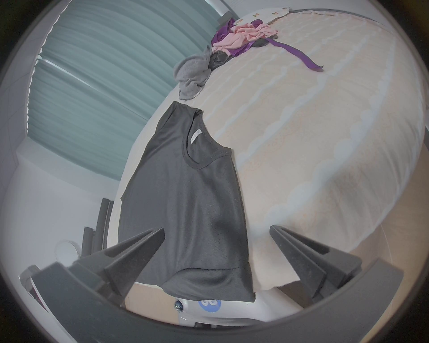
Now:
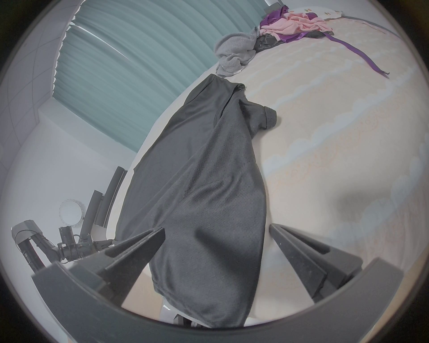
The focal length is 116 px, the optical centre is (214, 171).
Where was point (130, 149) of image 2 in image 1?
[112, 178]
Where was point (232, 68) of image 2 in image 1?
[192, 92]
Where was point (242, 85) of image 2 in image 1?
[200, 110]
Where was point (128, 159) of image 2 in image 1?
[112, 189]
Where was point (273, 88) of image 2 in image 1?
[222, 110]
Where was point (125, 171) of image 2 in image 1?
[111, 201]
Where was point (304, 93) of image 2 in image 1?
[244, 112]
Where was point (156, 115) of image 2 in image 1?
[131, 140]
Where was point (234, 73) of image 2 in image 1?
[193, 96]
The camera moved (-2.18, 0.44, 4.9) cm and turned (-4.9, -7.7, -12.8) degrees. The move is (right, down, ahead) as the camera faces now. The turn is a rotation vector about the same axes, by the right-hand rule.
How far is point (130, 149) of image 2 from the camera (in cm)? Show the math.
Same point in image 1: (112, 178)
Lens distortion: too large to triangulate
Depth by eye ≈ 229.6 cm
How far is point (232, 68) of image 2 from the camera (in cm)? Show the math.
Same point in image 1: (192, 92)
Lens distortion: too large to triangulate
Depth by eye ≈ 27.2 cm
